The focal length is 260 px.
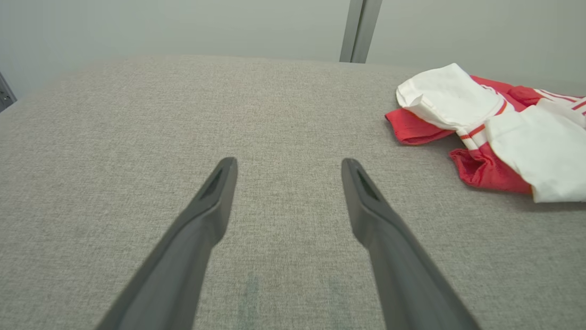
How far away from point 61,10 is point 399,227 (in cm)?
86.3

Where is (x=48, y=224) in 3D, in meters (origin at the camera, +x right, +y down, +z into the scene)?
(-0.166, 0.041, 0.165)

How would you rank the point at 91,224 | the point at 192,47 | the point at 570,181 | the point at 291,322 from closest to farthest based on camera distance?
the point at 291,322 < the point at 91,224 < the point at 570,181 < the point at 192,47

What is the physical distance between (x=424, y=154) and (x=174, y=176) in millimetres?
218

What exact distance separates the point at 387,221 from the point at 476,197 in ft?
0.58

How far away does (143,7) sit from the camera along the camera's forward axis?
58.0 cm

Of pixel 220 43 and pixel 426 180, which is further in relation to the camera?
pixel 220 43

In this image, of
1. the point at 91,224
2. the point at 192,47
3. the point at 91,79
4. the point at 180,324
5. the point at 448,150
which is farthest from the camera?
the point at 192,47

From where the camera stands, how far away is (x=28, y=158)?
20.5 cm

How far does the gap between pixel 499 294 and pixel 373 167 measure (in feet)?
0.38

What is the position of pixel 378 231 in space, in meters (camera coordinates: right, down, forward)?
(0.025, 0.019, 0.076)

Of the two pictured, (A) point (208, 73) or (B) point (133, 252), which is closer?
(B) point (133, 252)

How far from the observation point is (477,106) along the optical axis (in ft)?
0.79

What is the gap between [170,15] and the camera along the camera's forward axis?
596mm

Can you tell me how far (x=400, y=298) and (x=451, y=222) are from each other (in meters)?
0.16

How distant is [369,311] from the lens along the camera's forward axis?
15.1cm

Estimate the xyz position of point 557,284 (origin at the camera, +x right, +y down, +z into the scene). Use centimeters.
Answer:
(17.1, 7.8, 16.8)

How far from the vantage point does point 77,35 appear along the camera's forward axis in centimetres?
60.6

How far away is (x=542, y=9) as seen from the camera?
25.27 inches

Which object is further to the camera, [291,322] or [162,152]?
[162,152]

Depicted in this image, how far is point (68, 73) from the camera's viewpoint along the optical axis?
0.34 meters

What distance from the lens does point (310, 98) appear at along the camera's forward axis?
0.30 meters

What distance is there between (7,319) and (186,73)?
0.29m
